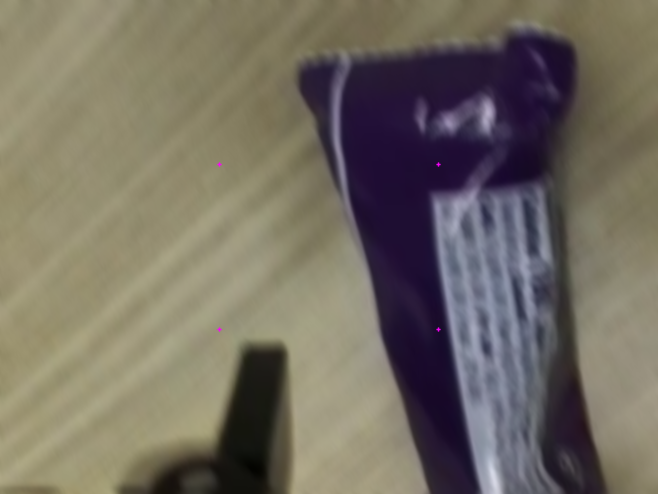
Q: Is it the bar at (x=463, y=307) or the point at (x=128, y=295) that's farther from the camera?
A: the point at (x=128, y=295)
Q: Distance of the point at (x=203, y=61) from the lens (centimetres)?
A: approximately 18.4 cm
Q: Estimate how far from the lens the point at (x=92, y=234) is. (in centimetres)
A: approximately 20.1 cm
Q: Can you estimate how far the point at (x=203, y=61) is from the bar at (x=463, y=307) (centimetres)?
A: approximately 6.6 cm
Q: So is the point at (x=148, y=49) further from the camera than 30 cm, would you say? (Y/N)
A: N
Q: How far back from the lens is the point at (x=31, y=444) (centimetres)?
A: approximately 22.2 cm
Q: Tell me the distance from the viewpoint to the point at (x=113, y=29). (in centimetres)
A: approximately 18.5 cm
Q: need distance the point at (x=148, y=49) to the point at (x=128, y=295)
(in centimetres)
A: approximately 5.1 cm
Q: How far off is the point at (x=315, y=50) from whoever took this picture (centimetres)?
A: approximately 18.1 cm
